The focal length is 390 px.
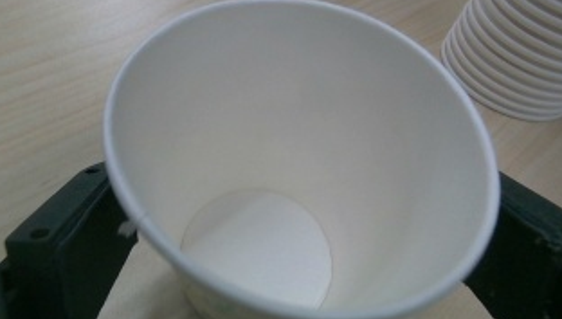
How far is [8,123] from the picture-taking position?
153 millimetres

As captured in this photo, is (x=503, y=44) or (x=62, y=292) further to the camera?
(x=503, y=44)

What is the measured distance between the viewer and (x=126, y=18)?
199mm

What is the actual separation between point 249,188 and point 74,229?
80 mm

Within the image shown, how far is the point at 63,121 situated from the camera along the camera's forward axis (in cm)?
15.8

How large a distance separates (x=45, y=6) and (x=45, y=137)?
8.9 cm

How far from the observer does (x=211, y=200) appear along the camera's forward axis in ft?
0.449

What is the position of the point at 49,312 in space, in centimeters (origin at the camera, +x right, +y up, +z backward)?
(-3.8, -2.5, -6.0)

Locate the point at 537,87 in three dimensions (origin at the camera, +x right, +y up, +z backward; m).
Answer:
(0.116, 0.033, -0.187)

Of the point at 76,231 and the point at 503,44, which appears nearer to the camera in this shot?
the point at 76,231

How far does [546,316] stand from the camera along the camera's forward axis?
6.7 centimetres

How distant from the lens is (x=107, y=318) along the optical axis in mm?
121

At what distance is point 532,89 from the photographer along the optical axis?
0.617 feet

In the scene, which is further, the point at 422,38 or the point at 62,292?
the point at 422,38

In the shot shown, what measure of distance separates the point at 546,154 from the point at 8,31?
0.875 feet

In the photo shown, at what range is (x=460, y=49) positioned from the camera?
20.5 cm
